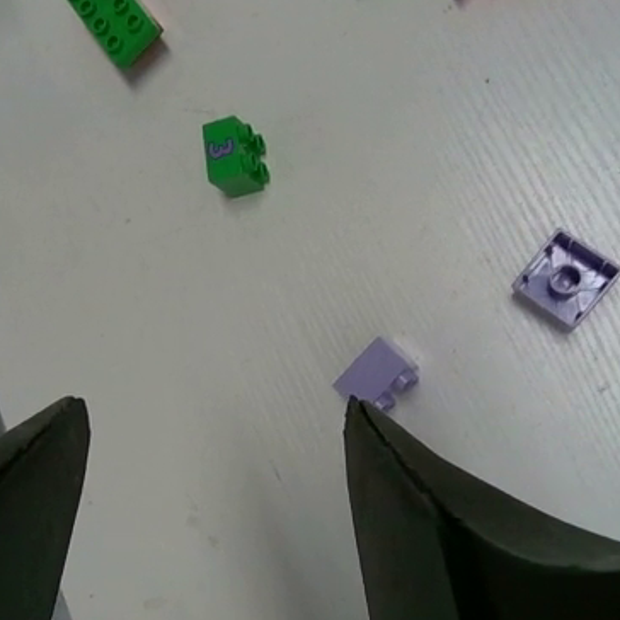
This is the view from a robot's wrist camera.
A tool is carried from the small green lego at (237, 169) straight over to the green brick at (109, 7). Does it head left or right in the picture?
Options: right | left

left

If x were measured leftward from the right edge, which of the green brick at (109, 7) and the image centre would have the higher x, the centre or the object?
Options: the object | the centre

the object

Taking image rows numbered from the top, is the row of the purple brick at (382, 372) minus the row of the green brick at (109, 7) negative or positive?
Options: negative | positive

positive

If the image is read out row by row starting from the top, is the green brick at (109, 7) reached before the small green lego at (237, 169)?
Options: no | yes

yes

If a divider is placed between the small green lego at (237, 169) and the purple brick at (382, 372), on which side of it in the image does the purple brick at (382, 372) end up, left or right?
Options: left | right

right

